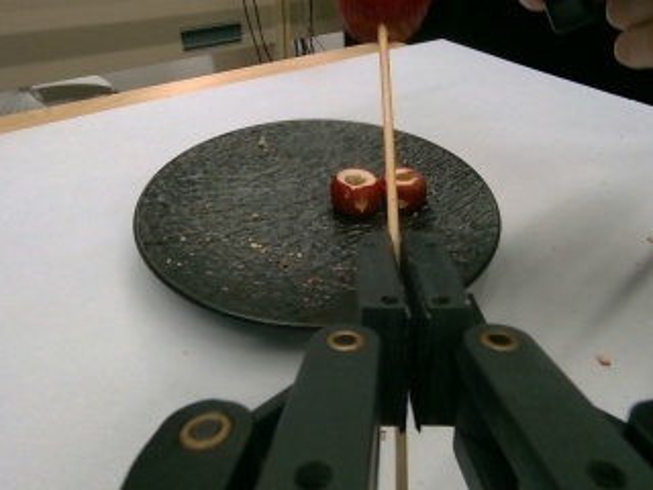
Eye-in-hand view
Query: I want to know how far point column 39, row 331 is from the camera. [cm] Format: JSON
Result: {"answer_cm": 21.2}
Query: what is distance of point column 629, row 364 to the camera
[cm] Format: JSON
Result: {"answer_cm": 19.6}
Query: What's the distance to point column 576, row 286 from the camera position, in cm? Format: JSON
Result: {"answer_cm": 23.6}
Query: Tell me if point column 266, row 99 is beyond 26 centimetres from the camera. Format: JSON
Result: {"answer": true}
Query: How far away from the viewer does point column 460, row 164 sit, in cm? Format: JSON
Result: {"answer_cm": 29.5}
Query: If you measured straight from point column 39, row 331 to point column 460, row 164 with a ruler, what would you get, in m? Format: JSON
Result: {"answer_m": 0.257}
